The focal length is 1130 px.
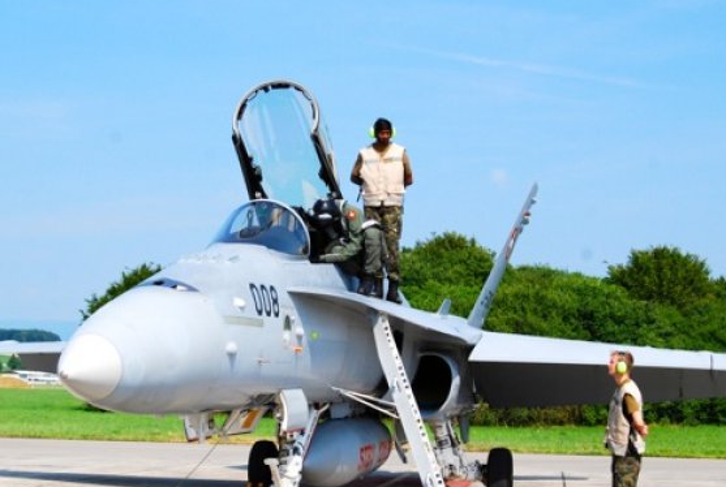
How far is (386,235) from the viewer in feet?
42.9

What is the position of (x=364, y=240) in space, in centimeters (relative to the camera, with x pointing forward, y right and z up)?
(1179, 1, 3)

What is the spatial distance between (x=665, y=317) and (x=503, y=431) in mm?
10497

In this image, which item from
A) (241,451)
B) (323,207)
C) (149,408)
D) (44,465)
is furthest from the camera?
(241,451)

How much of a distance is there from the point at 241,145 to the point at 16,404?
36612 mm

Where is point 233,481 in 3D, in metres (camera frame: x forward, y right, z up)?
(16.10, -1.84, -3.39)

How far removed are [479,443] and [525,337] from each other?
10366 mm

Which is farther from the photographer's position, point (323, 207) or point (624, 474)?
point (323, 207)

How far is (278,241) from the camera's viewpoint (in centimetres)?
1058

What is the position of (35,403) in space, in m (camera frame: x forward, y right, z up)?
(47.16, -13.71, -6.69)

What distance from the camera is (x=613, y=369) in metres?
10.1

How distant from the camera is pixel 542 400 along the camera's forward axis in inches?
614

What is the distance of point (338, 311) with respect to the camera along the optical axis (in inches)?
440

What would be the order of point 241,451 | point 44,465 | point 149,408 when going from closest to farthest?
point 149,408 < point 44,465 < point 241,451

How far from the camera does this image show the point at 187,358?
776cm

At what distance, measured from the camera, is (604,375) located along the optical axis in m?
14.5

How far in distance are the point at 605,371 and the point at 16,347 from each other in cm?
775

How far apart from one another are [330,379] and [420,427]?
3.33 feet

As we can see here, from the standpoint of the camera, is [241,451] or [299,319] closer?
[299,319]

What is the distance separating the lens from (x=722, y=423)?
33.5 m

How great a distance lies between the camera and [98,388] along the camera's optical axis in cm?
684

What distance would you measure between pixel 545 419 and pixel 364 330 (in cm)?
2234
